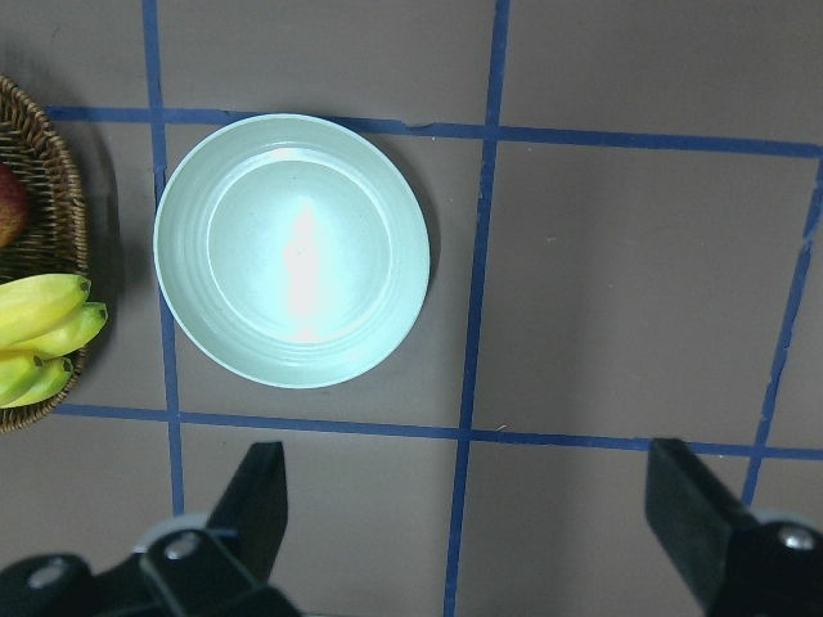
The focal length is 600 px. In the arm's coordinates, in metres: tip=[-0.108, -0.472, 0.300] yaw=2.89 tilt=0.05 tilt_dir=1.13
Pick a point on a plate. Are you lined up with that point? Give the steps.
Plate: at (292, 241)
Spot straight below the gripper: (449, 258)
Offset right in the picture ≈ -0.117 m
Offset up in the picture ≈ 0.015 m
Picture right, in the arm's axes = (cos(yaw), sin(yaw)) = (cos(2.89), sin(2.89)) = (-0.969, 0.249)
Picture up, in the arm's axes = (-sin(yaw), cos(yaw)) = (-0.249, -0.969)
Move = offset right * picture right + offset up * picture up = -0.117 * (-0.969, 0.249) + 0.015 * (-0.249, -0.969) = (0.110, -0.044) m
Target = tip + move = (-0.108, -0.472) + (0.110, -0.044) = (0.002, -0.516) m
Length of the move = sqrt(0.110^2 + (-0.044)^2) = 0.118 m
Lined up (within 0.02 m)? 0.118 >= 0.02, so no
